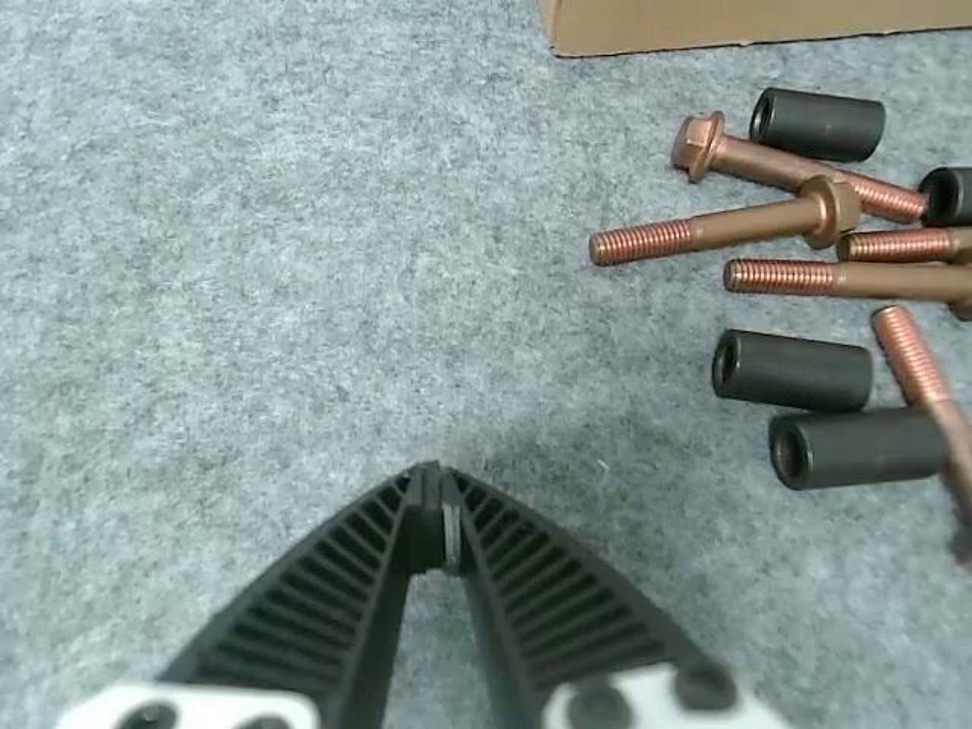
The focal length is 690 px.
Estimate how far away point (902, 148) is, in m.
0.17
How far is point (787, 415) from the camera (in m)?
0.14
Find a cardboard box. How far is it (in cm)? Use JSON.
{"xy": [582, 26], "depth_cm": 15.5}
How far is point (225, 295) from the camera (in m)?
0.14
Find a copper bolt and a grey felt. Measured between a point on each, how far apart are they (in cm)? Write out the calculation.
Copper bolt: at (703, 145), depth ≈ 14.8 cm
Grey felt: at (298, 274), depth ≈ 14.0 cm
Difference across the image ≈ 9.0 cm
Depth difference = 14.8 − 14.0 = 0.8 cm
Straight-line distance = √(difference across the image² + depth difference²) = √(9.0² + 0.8²) = 9.0 cm
